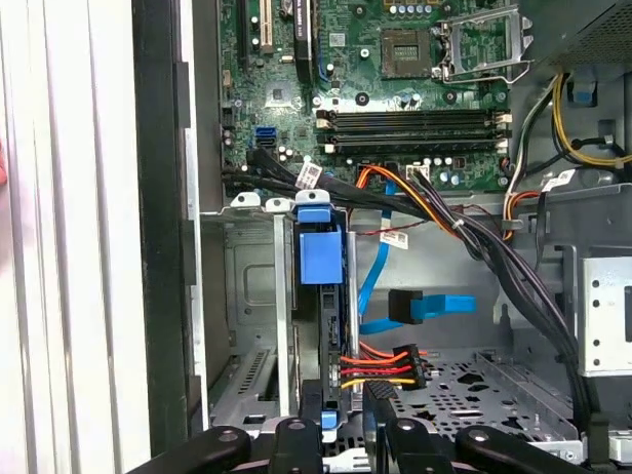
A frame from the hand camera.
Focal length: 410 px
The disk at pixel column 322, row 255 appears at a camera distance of 8.2 inches.
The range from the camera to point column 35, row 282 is 14.7 inches.
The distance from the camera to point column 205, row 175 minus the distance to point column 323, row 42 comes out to -2.8 inches.
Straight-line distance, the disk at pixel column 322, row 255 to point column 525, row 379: 8.7 inches.
